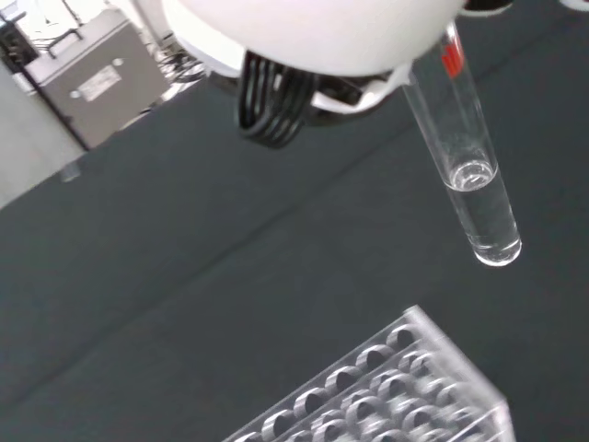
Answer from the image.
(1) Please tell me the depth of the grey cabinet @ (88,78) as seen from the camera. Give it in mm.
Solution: 2070mm.
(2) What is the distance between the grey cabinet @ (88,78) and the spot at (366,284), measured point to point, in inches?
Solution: 74.2in.
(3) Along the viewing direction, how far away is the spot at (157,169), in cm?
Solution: 69.2cm.
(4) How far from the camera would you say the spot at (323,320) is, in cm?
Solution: 46.6cm.
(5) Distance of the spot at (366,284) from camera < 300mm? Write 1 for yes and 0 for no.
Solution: 0
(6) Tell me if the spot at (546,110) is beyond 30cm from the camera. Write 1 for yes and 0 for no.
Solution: 1
